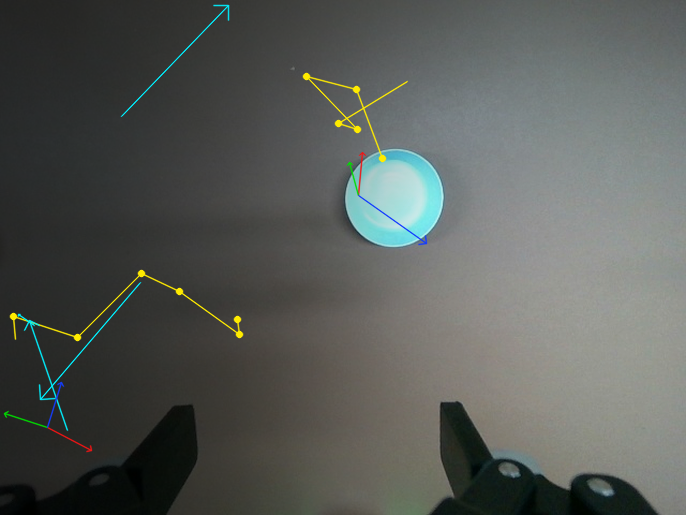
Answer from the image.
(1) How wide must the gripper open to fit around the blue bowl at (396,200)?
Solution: 12.6 cm
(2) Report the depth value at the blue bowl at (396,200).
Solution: 54.5 cm
